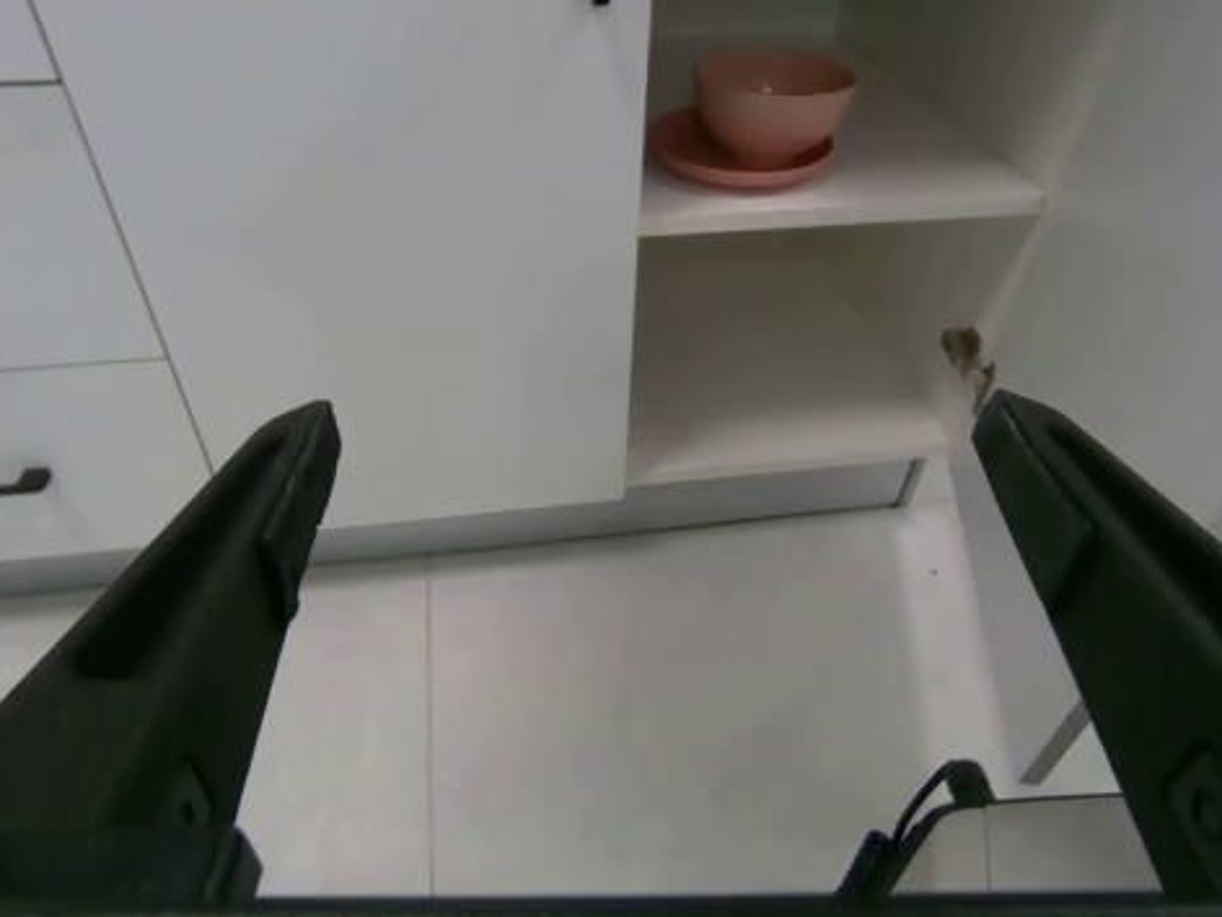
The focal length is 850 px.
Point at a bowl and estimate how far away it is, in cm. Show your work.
Position in the image: (793, 117)
Endpoints: (697, 108), (845, 108)
Span in the image = 845 − 697 = 148 px
Physical span ≈ 12.5 cm
Distance = focal length × physical span ÷ span in the image = 850 × 12.5 ÷ 148 = 71.8 cm
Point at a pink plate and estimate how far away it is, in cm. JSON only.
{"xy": [689, 154], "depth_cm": 74.6}
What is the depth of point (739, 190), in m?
0.732
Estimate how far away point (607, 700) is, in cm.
80.8
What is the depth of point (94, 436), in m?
0.711
